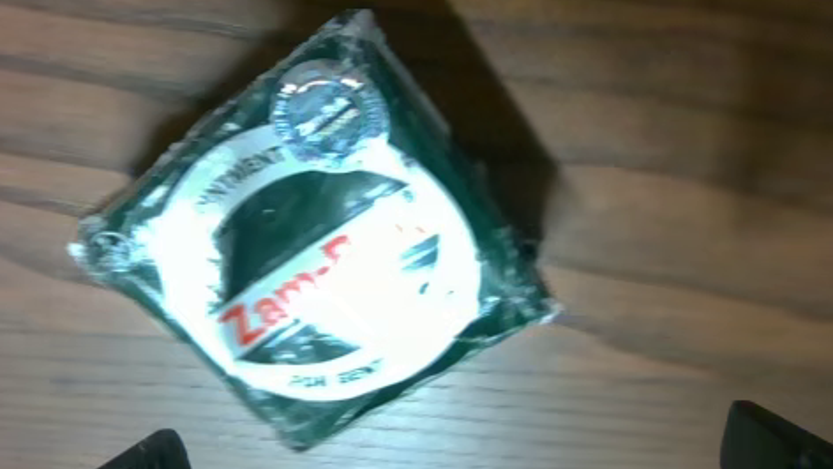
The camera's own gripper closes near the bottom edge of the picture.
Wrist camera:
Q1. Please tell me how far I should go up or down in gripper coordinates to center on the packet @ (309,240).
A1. 1.3 inches up

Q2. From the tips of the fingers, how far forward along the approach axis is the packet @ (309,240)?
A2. 0.7 inches

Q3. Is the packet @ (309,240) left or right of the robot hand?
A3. Left

